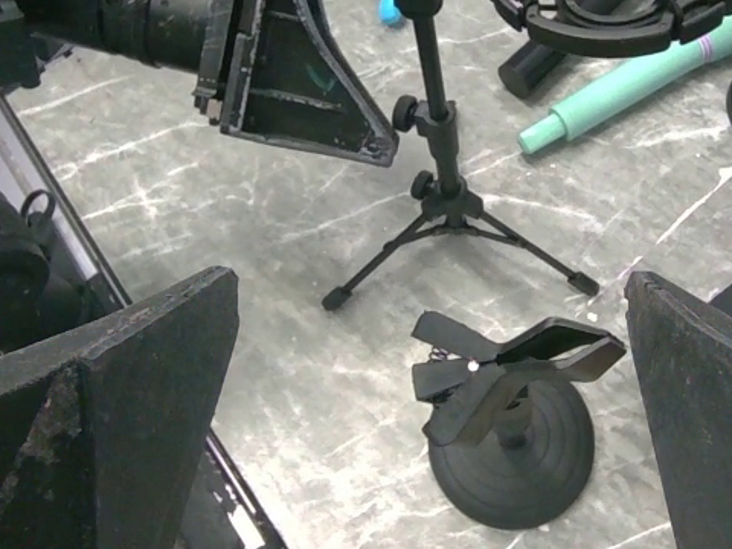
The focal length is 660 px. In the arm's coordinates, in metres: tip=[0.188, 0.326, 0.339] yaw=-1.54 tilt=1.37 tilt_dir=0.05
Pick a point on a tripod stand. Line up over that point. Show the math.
Tripod stand: at (449, 202)
Where the gripper would land: (469, 389)
Gap right in the image: about -0.027 m
Gap up in the image: about 0.162 m
Image right, in the arm's axes = (cos(yaw), sin(yaw)) = (cos(-1.54), sin(-1.54)) = (0.031, -1.000)
Image up, in the arm's axes = (-sin(yaw), cos(yaw)) = (1.000, 0.031)
Move = gap right * image right + gap up * image up = -0.027 * (0.031, -1.000) + 0.162 * (1.000, 0.031) = (0.161, 0.032) m
Target = tip + move = (0.188, 0.326) + (0.161, 0.032) = (0.349, 0.358) m
Length of the move = sqrt(0.161^2 + 0.032^2) = 0.164 m
Lined up to begin with (within 0.02 m)? 0.164 >= 0.02, so no
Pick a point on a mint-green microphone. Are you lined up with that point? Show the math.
Mint-green microphone: at (645, 73)
Where the gripper would land: (469, 389)
Gap right in the image: about 0.127 m
Gap up in the image: about 0.289 m
Image right, in the arm's axes = (cos(yaw), sin(yaw)) = (cos(-1.54), sin(-1.54)) = (0.031, -1.000)
Image up, in the arm's axes = (-sin(yaw), cos(yaw)) = (1.000, 0.031)
Move = gap right * image right + gap up * image up = 0.127 * (0.031, -1.000) + 0.289 * (1.000, 0.031) = (0.293, -0.118) m
Target = tip + move = (0.188, 0.326) + (0.293, -0.118) = (0.481, 0.208) m
Length of the move = sqrt(0.293^2 + (-0.118)^2) = 0.316 m
Lined up (within 0.02 m)? 0.316 >= 0.02, so no
